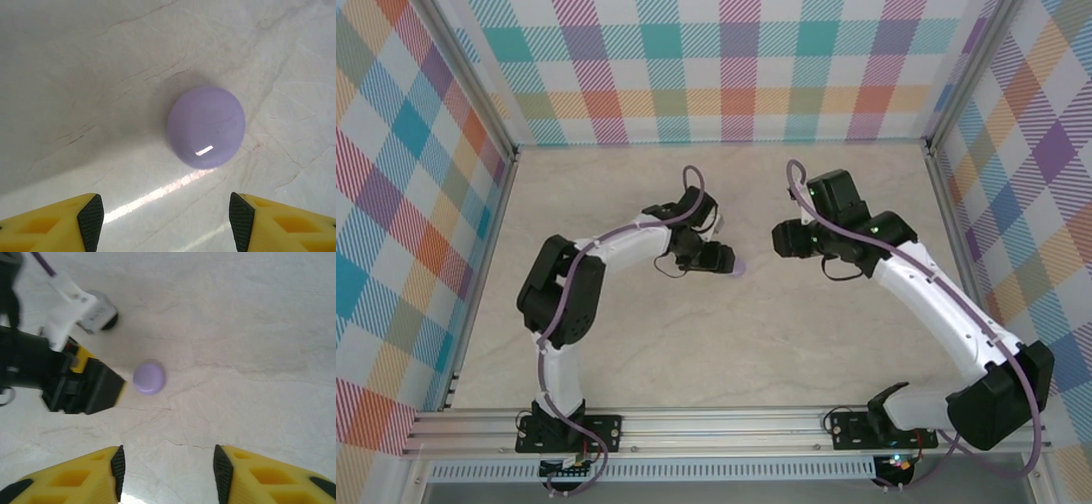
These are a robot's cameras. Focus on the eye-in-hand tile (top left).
From the viewpoint of this photo, point (113,157) is 11.8cm away.
For point (99,31) versus the lilac charging case at pixel (206,127), closer to the camera is point (99,31).
Taking depth into account, the pale marbled table at pixel (78,78) and the lilac charging case at pixel (206,127) are 7.8cm apart.
The camera's distance to the pale marbled table at pixel (78,78) comes out to 10.5cm.
Comparing point (325,104) and point (192,133), the more distant object is point (325,104).
